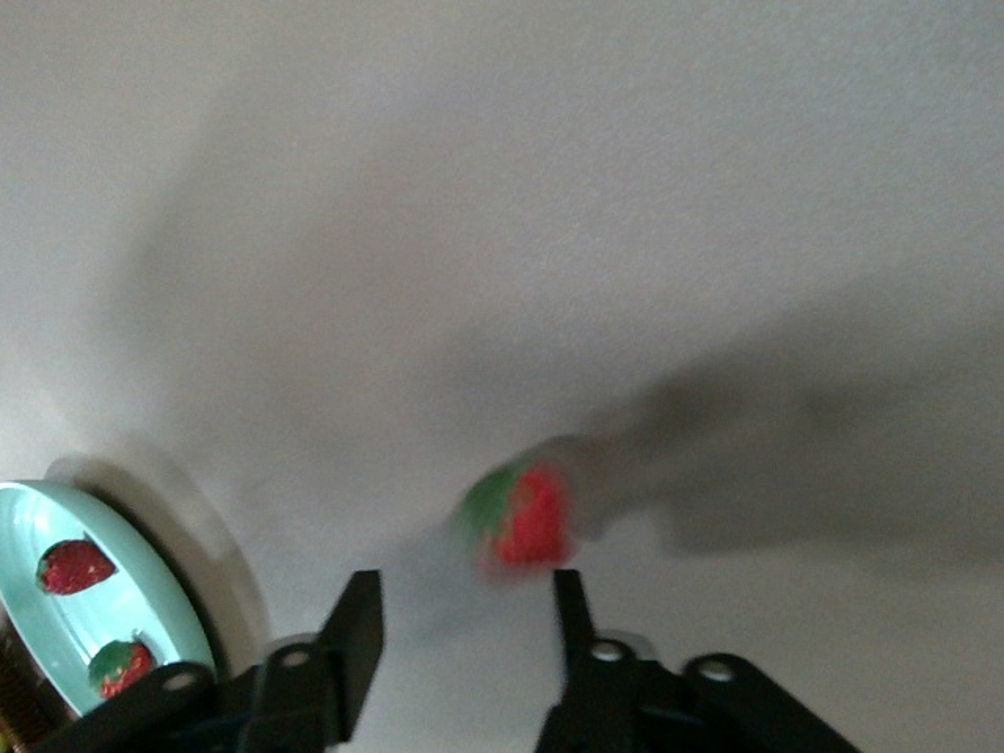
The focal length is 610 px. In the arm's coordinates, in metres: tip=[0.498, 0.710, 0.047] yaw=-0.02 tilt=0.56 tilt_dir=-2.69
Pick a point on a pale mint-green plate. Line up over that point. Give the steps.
Pale mint-green plate: at (36, 518)
Where the gripper would land: (496, 565)
Gap right in the picture ≈ -0.306 m
Gap up in the picture ≈ -0.080 m, ignoring height (the point only appears above the landing spot because of the viewpoint)
Picture right, in the arm's axes = (cos(yaw), sin(yaw)) = (cos(-0.02), sin(-0.02)) = (1.000, -0.020)
Picture up, in the arm's axes = (-sin(yaw), cos(yaw)) = (0.020, 1.000)
Move = gap right × picture right + gap up × picture up = -0.306 × (1.000, -0.020) + (-0.080) × (0.020, 1.000) = (-0.308, -0.074) m
Target = tip + move = (0.498, 0.710) + (-0.308, -0.074) = (0.190, 0.636) m
Distance to move = √((-0.308)² + (-0.074)²) = 0.317 m
Lined up already (within 0.02 m)? 0.317 ≥ 0.02, so no
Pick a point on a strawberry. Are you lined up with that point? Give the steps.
Strawberry: at (71, 565)
Where the gripper would land: (496, 565)
Gap right in the picture ≈ -0.268 m
Gap up in the picture ≈ -0.096 m
Picture right, in the arm's axes = (cos(yaw), sin(yaw)) = (cos(-0.02), sin(-0.02)) = (1.000, -0.020)
Picture up, in the arm's axes = (-sin(yaw), cos(yaw)) = (0.020, 1.000)
Move = gap right × picture right + gap up × picture up = -0.268 × (1.000, -0.020) + (-0.096) × (0.020, 1.000) = (-0.270, -0.091) m
Target = tip + move = (0.498, 0.710) + (-0.270, -0.091) = (0.228, 0.619) m
Distance to move = √((-0.270)² + (-0.091)²) = 0.285 m
Lined up (within 0.02 m)? 0.285 ≥ 0.02, so no
